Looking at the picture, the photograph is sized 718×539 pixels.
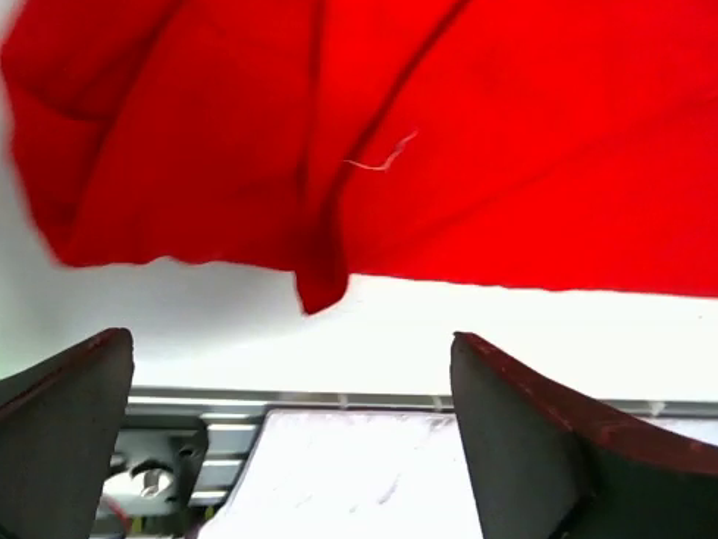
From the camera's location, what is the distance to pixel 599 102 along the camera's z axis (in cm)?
20.3

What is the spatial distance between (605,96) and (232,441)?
0.215 m

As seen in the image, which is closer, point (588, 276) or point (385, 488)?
point (588, 276)

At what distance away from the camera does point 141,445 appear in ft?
0.819

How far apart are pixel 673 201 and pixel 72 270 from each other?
0.768 ft

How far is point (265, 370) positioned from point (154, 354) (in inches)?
1.89

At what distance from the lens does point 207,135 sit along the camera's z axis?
165 millimetres

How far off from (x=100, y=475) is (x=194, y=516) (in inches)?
8.02

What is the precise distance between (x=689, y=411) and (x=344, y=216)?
30.6 cm

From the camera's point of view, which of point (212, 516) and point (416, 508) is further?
point (416, 508)

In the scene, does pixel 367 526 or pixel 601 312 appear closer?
pixel 601 312

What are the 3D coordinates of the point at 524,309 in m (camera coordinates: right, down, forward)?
(0.075, 0.018, 0.268)

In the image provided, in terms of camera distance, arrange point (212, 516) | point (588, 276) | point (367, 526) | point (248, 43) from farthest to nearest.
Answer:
point (367, 526)
point (212, 516)
point (588, 276)
point (248, 43)

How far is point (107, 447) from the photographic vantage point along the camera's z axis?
0.130m

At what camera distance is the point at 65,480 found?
4.19 inches

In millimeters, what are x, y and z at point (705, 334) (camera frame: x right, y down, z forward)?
(188, 35, 328)

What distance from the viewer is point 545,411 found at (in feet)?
0.305

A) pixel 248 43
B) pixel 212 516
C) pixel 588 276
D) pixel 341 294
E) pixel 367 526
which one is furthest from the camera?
pixel 367 526

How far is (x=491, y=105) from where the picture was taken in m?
0.192

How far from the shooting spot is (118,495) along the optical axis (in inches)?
10.53

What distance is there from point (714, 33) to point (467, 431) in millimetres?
158

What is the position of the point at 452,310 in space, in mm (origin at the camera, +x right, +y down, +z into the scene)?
(40, 18, 255)

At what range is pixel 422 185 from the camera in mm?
205
